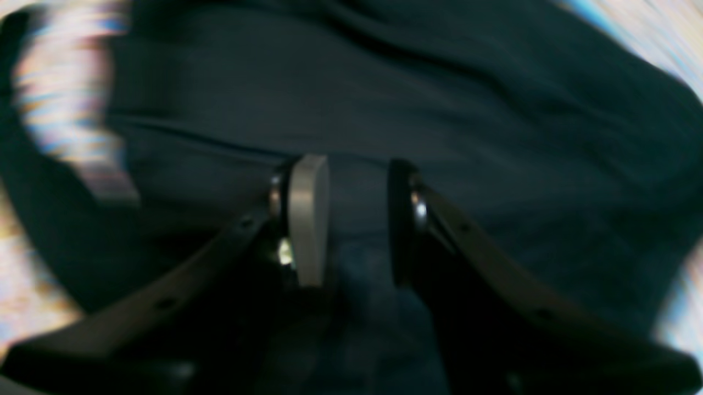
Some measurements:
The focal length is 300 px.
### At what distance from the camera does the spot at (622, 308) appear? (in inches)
7.3

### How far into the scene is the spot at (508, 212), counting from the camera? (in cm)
18.9

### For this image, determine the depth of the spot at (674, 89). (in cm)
22.8

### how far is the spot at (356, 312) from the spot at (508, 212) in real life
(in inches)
4.4

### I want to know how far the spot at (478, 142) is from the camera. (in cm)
21.0

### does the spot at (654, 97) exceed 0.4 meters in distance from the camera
no

